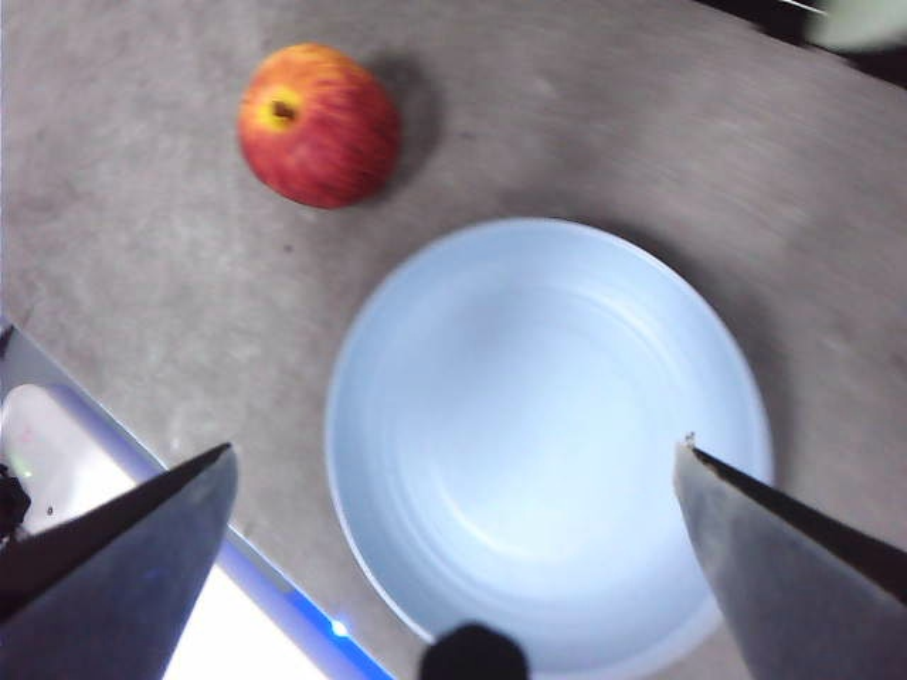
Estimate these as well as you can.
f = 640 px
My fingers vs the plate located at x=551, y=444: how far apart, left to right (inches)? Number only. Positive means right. 1.7
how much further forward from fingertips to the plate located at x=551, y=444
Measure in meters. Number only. 0.151
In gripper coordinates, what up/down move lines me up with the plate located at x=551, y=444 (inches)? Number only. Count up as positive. -3.4
